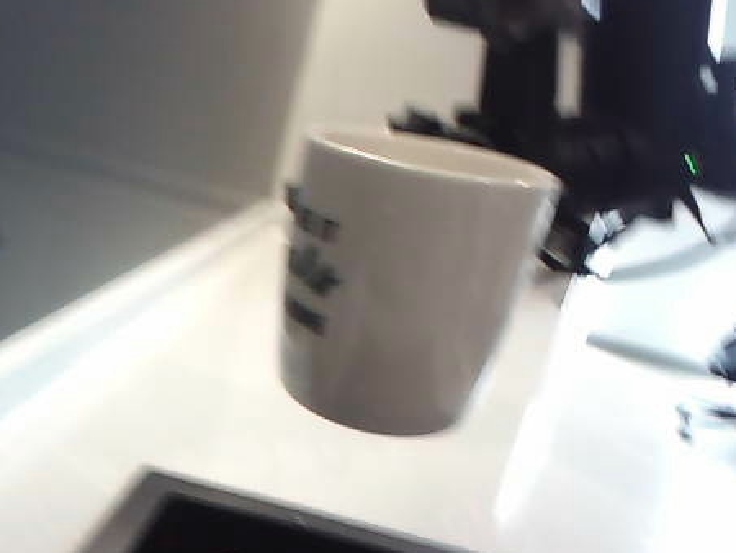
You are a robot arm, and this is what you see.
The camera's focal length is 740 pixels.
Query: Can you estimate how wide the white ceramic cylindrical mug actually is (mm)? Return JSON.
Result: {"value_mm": 79}
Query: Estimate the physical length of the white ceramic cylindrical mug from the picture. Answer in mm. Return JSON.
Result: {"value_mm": 115}
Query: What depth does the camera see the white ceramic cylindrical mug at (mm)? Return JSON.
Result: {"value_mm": 233}
